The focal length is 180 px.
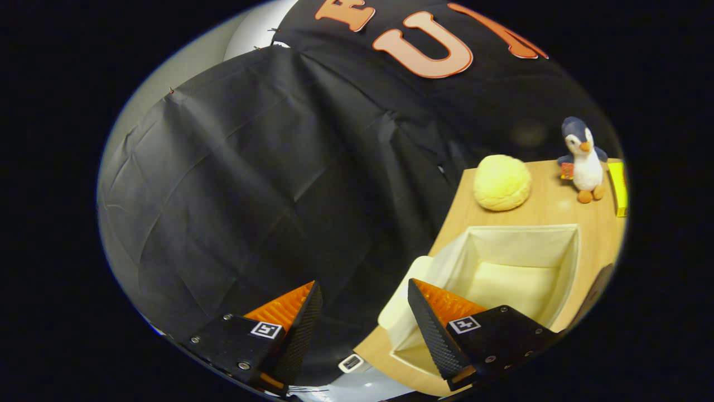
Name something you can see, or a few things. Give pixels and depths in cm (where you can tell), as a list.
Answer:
- yellow box (618,188)
- wooden table (550,210)
- round yellow plush (502,182): 35.3 cm
- cream fabric storage box (550,234)
- small penguin toy (583,162)

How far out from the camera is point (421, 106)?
26.79 inches

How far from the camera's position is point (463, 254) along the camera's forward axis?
0.878 feet

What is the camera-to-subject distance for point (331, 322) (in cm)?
64.1

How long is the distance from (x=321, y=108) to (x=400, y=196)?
2.074 ft

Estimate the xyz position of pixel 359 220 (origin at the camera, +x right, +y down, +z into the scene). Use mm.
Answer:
(-11, 59, 782)

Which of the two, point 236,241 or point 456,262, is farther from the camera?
point 236,241

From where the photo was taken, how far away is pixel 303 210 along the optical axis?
2.143ft

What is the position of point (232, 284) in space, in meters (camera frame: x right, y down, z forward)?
(-0.456, 0.307, 0.468)

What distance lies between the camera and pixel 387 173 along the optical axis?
2.887 ft

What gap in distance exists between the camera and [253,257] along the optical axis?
532mm

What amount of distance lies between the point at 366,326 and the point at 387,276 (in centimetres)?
32.5

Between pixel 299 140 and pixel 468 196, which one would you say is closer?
pixel 468 196

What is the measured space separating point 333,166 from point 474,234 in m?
0.611

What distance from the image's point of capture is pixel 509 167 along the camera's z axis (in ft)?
1.121

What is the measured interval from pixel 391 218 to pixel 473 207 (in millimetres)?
459

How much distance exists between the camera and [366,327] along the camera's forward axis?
28.92 inches

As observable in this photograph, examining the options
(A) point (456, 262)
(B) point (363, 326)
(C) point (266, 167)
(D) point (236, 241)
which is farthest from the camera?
(B) point (363, 326)
